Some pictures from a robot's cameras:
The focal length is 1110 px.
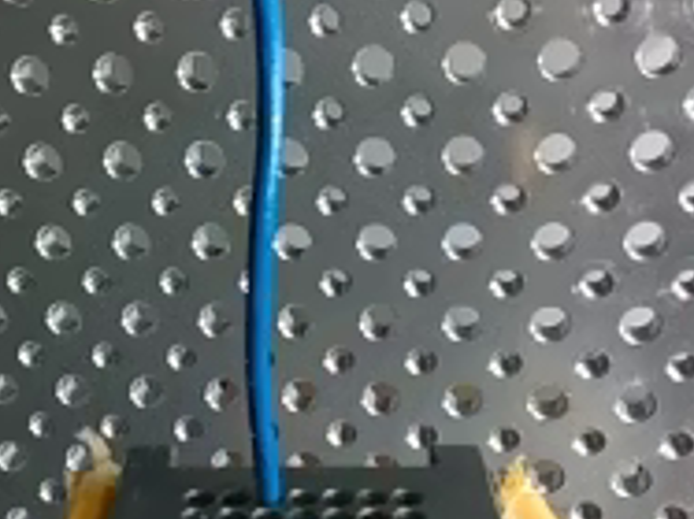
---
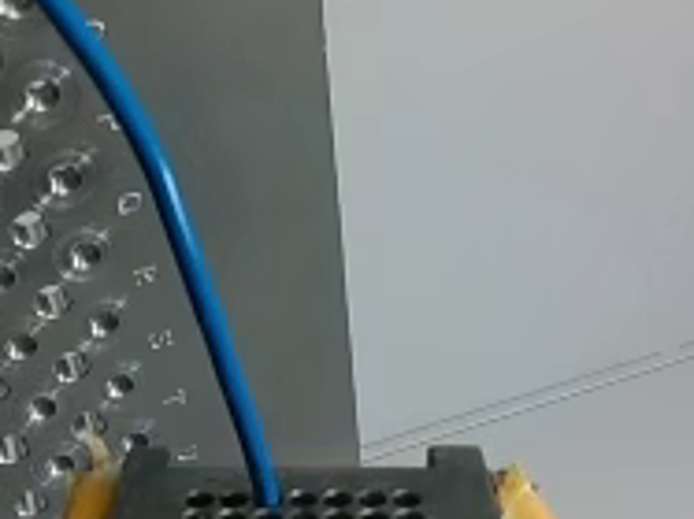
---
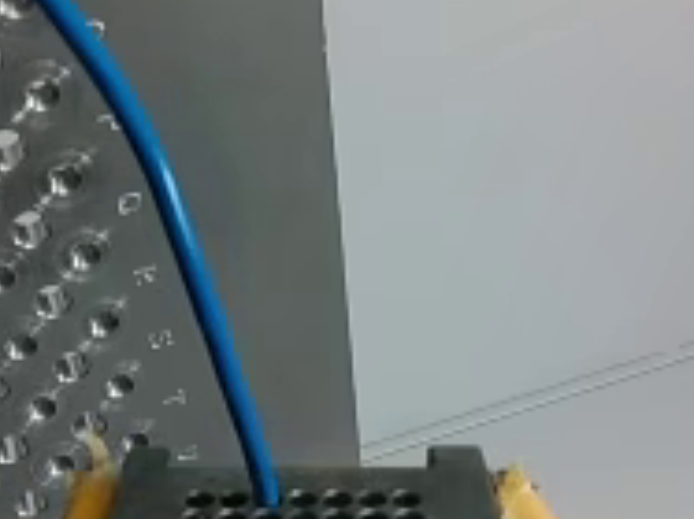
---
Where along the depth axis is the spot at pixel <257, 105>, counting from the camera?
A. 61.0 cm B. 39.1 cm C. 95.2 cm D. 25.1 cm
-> D
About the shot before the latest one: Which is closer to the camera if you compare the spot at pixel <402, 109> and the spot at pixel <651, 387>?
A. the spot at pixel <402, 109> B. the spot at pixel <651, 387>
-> A
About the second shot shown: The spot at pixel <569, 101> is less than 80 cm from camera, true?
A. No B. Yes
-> A
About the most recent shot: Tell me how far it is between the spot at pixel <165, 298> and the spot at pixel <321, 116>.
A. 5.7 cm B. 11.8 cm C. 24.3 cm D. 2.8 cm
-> A
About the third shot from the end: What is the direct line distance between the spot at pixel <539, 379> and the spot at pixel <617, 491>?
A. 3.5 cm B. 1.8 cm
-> A
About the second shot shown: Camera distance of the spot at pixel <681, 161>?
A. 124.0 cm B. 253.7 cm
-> A
